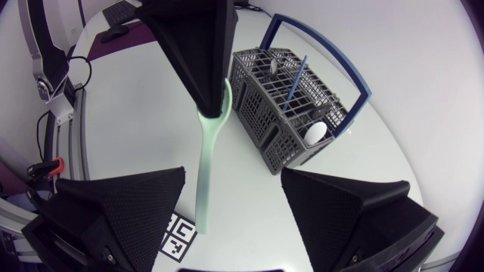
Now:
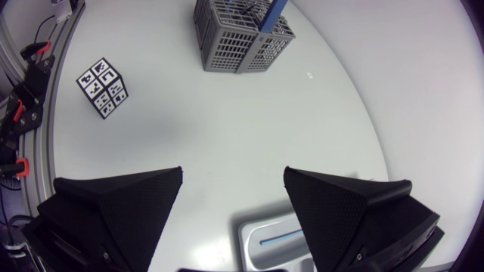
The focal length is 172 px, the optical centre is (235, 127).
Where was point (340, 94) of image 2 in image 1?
[373, 135]
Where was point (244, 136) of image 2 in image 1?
hidden
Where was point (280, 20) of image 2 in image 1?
[334, 102]
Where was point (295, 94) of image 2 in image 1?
[344, 162]
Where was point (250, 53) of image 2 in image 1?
[315, 151]
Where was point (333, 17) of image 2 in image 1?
[347, 49]
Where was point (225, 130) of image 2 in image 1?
hidden
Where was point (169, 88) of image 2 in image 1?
[241, 207]
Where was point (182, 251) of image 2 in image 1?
out of view
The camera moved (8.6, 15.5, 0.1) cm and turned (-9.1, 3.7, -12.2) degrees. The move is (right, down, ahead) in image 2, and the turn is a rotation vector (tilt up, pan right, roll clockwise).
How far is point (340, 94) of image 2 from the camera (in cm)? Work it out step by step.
Match in image 1: (373, 135)
Lens distortion: too large to triangulate
Estimated depth ≈ 46.7 cm
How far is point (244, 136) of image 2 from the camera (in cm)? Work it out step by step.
Match in image 1: hidden, so can't triangulate
Estimated depth ≈ 29.7 cm
